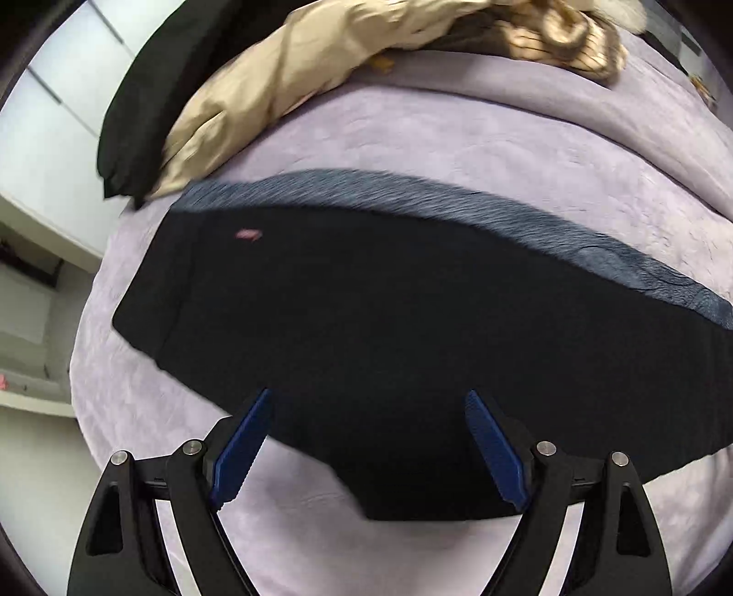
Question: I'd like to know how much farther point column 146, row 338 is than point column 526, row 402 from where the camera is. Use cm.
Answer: My estimate is 5.3 cm.

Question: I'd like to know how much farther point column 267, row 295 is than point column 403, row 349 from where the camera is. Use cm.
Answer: My estimate is 2.5 cm.

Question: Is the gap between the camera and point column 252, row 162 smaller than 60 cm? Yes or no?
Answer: Yes.

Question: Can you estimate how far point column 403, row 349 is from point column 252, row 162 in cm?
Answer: About 24.9 cm.

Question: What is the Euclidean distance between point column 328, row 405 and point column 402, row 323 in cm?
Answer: Close to 5.5 cm.

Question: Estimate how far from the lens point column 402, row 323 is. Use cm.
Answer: Approximately 14.2 cm.

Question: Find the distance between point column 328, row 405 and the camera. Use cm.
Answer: Somewhere near 13.4 cm.

